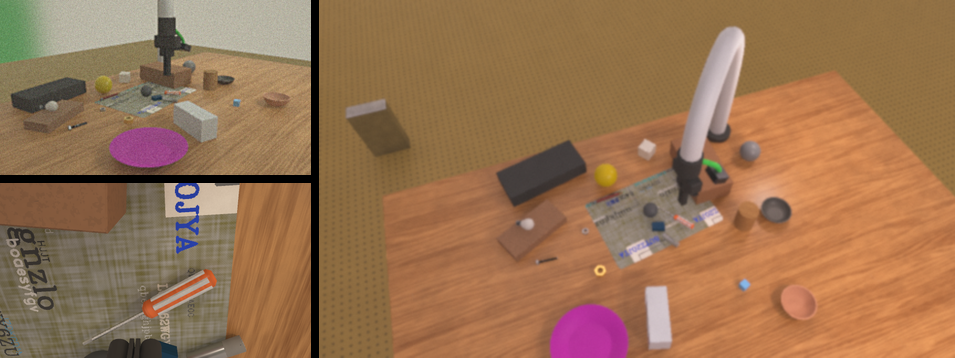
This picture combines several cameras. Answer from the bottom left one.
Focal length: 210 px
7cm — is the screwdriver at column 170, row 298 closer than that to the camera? No
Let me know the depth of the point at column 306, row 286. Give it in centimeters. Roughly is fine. Roughly 17cm from the viewpoint.
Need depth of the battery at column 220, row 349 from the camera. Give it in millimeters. The camera is 181mm from the battery at column 220, row 349.
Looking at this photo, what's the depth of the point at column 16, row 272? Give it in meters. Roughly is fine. 0.16m.
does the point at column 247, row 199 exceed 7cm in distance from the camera Yes
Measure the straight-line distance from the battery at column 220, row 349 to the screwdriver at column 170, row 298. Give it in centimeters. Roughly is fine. Just about 7cm.
